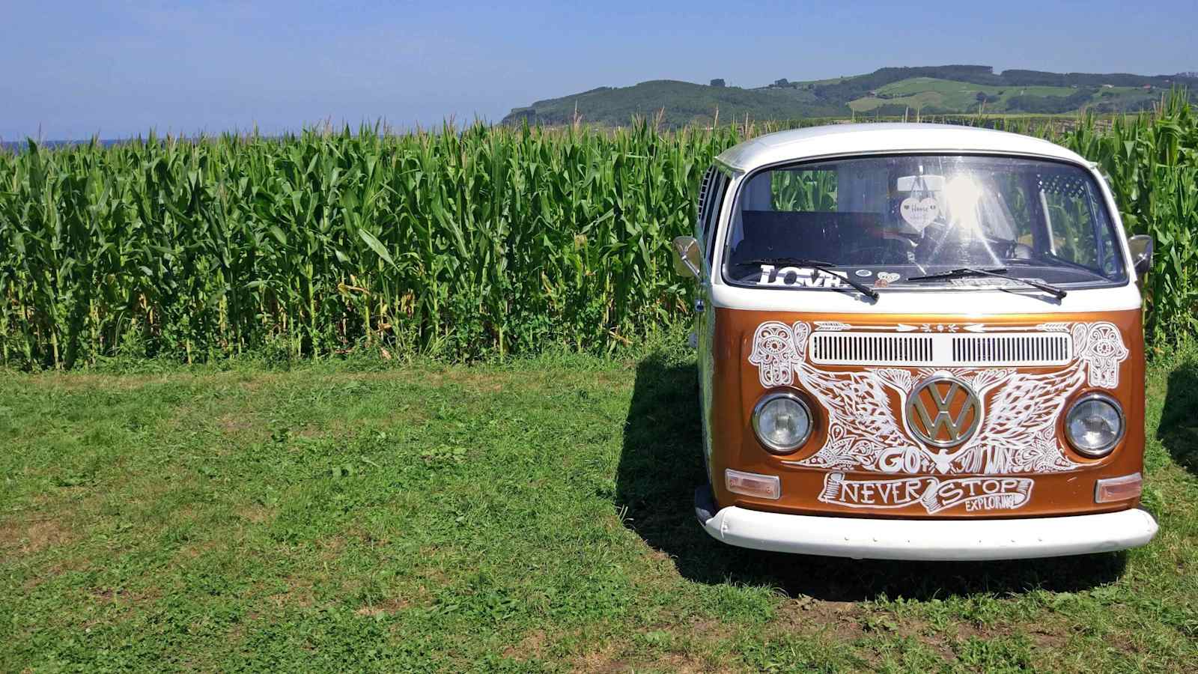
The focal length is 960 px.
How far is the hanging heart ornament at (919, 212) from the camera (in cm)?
458.6
